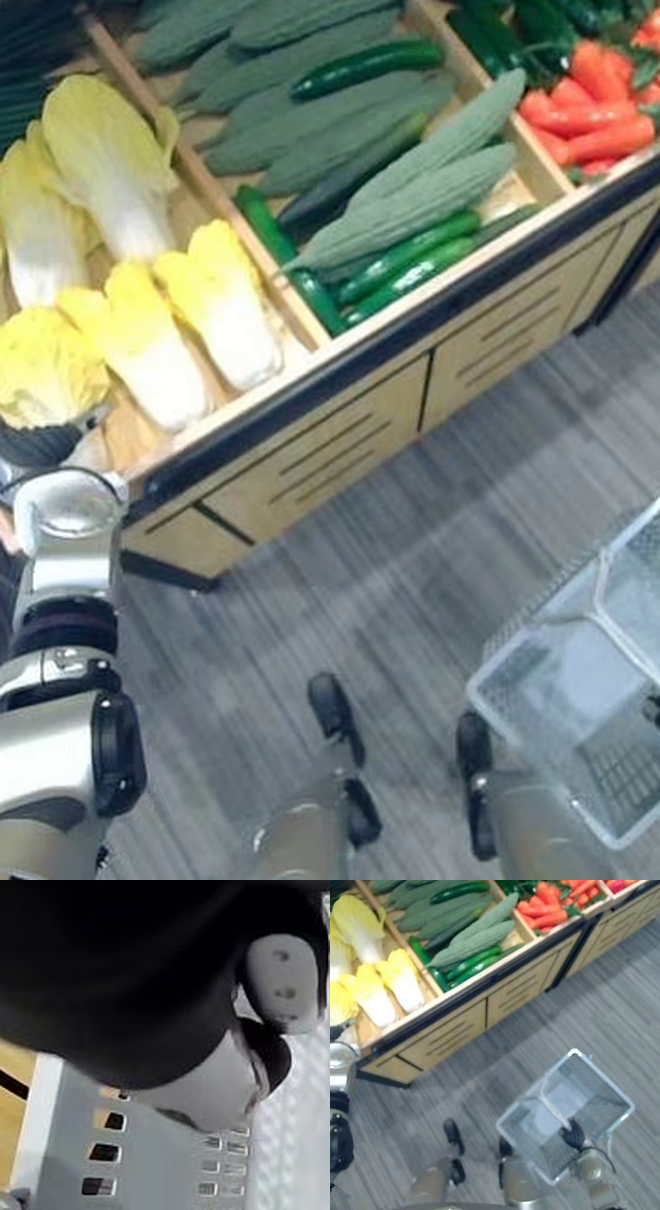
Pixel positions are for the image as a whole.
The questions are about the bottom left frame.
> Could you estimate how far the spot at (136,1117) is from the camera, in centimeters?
26cm.
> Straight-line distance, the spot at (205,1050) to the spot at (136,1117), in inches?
7in.
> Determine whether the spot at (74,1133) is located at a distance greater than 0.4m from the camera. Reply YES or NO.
NO.
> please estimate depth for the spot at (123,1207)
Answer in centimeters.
25cm.
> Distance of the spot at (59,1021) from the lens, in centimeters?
7cm.
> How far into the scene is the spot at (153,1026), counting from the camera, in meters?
0.07m.
